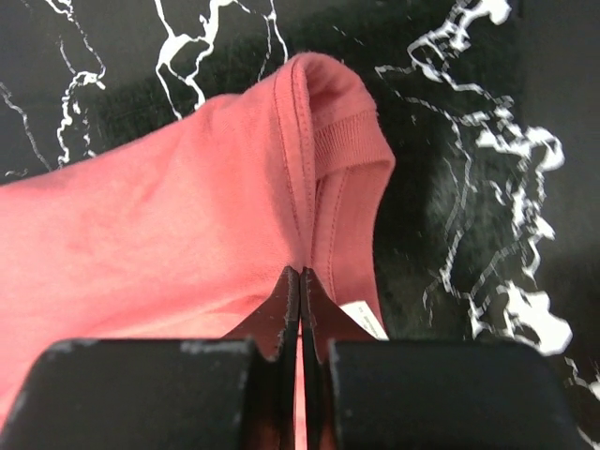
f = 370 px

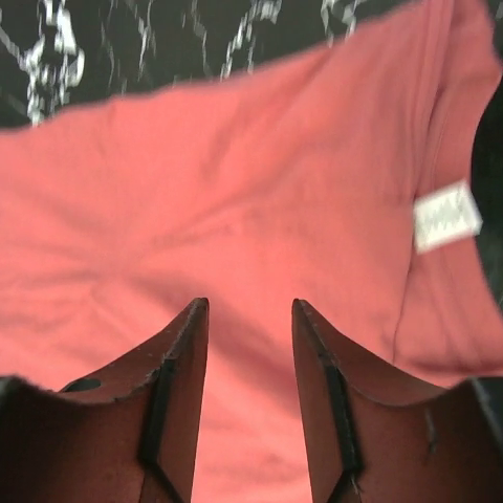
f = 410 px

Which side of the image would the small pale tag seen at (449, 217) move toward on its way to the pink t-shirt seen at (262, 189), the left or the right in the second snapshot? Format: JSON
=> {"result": "left"}
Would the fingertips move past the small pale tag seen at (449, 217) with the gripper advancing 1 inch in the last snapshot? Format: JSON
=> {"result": false}
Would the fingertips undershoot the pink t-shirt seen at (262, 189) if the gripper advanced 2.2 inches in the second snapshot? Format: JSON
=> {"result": true}
